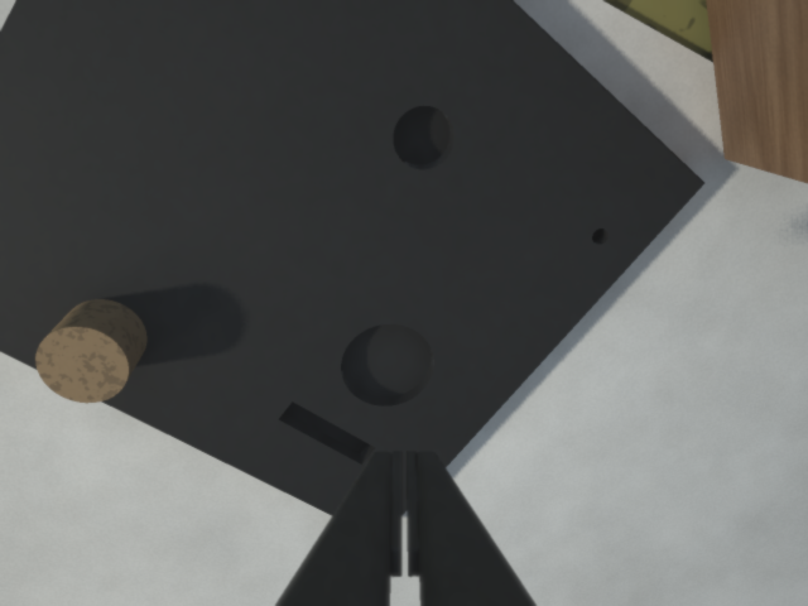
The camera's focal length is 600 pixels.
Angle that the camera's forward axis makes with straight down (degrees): 24
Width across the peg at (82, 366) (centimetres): 2
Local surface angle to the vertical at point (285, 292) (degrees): 90
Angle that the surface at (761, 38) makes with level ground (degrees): 90
